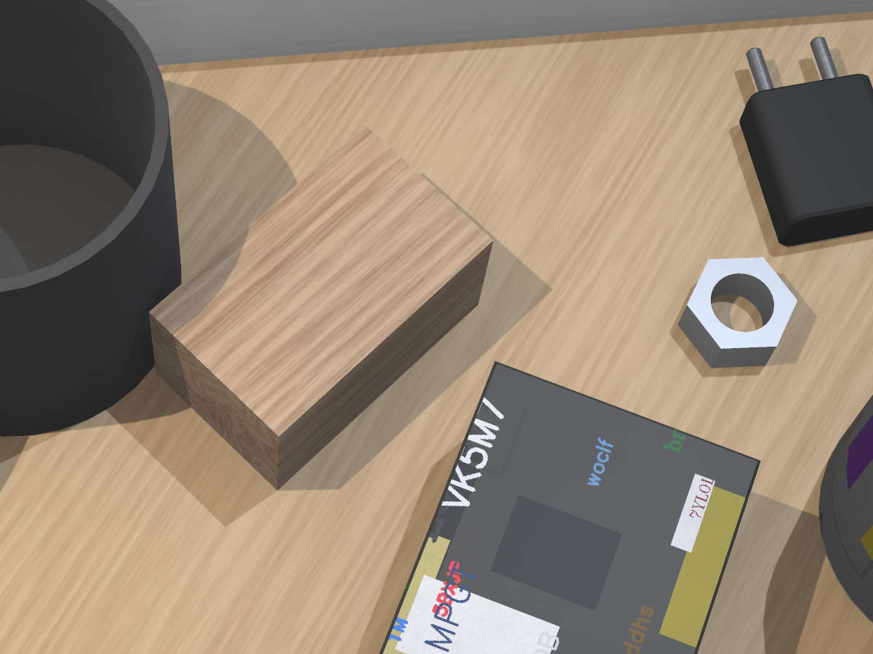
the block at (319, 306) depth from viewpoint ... 0.51 m
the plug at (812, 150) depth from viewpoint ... 0.57 m
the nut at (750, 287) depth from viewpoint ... 0.56 m
